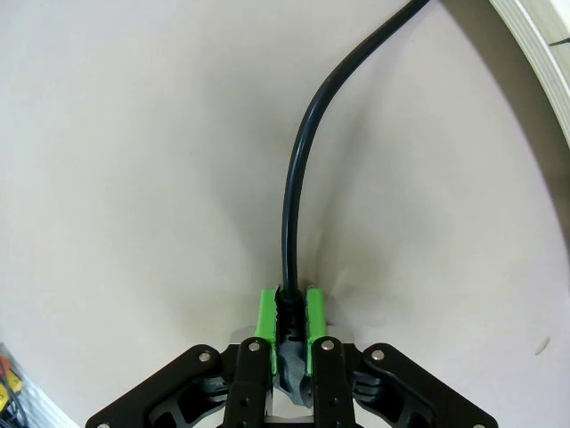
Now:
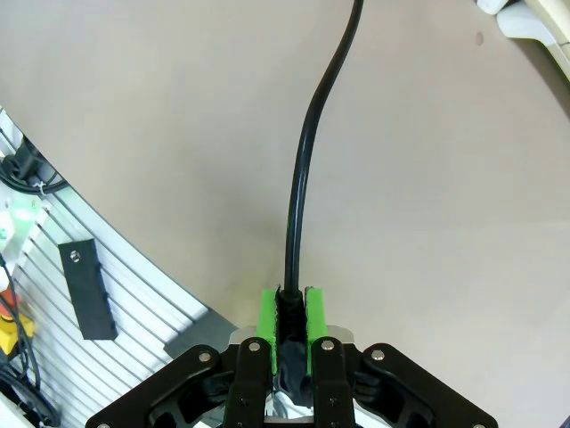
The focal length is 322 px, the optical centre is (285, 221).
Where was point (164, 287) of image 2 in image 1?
hidden
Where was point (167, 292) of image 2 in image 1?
hidden
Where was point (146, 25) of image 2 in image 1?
[95, 281]
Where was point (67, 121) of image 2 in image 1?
[29, 343]
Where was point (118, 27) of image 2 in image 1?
[59, 263]
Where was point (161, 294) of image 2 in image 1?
hidden
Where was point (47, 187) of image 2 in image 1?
hidden
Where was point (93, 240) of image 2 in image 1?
hidden
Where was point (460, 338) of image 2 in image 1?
out of view
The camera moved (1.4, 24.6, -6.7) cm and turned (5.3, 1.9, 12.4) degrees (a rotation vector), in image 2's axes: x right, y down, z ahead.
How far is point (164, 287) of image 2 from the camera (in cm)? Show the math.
In image 1: hidden, so can't triangulate
Depth ≈ 40.4 cm
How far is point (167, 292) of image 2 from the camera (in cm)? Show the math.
In image 1: hidden, so can't triangulate
Depth ≈ 40.5 cm
